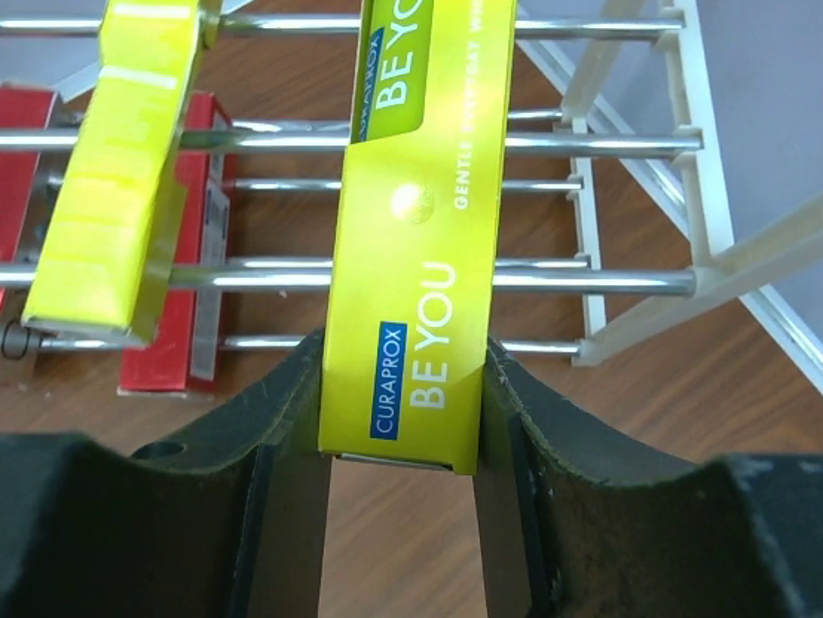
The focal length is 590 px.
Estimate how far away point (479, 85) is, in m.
0.123
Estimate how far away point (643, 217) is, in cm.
43.5
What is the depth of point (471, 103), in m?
0.122
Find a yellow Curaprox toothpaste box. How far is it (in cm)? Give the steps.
Position in the image: (416, 232)
Opposite edges: (342, 193), (498, 207)
Size in the image = √((498 − 342)² + (207 − 193)²) = 157 px
True size ≈ 3.2 cm
Depth = focal length × true size ÷ size in the image = 590 × 3.2 ÷ 157 = 12.0 cm
